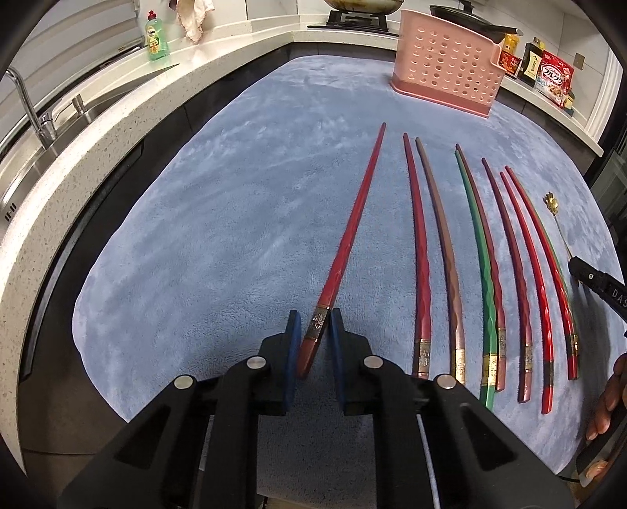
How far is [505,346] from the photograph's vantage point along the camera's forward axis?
10.7 centimetres

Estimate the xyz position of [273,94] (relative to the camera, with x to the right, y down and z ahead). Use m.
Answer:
(-0.056, -0.220, 0.277)

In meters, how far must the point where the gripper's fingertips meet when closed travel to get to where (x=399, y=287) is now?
0.05

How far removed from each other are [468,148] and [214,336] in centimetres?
30.7

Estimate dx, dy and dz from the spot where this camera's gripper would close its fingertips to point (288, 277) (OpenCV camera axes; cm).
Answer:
(-1.5, -2.1, 0.6)

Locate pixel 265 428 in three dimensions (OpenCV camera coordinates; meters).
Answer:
(-0.024, 0.086, 0.094)

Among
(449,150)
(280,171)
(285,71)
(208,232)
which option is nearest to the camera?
(208,232)

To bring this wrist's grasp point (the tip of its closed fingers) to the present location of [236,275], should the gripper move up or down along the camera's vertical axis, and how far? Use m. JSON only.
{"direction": "up", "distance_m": 0.022}

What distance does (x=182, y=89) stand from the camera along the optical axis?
233 mm

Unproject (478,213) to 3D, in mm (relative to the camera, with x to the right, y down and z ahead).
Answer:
(132, -32, 160)

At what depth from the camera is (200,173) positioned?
0.19 m

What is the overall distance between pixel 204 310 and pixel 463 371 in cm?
15.1

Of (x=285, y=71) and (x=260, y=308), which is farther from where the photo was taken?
(x=285, y=71)

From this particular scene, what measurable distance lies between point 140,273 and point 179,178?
0.10m

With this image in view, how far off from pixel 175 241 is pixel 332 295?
114 millimetres

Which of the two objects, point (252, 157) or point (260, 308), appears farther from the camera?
point (252, 157)

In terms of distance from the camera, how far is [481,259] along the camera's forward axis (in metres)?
0.14

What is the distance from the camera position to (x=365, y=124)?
22.8 cm

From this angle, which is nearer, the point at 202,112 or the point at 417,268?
the point at 417,268

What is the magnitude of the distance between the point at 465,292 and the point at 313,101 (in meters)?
0.27

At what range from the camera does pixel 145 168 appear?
0.742 ft

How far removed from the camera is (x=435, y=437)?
0.05m

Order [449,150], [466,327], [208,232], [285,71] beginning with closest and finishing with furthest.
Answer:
[466,327] < [208,232] < [449,150] < [285,71]

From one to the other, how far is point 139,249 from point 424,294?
0.20 m

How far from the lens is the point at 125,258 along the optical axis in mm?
143

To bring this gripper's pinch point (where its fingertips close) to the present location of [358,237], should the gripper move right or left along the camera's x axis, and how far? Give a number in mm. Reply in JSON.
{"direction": "right", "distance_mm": 28}

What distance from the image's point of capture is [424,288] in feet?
0.43
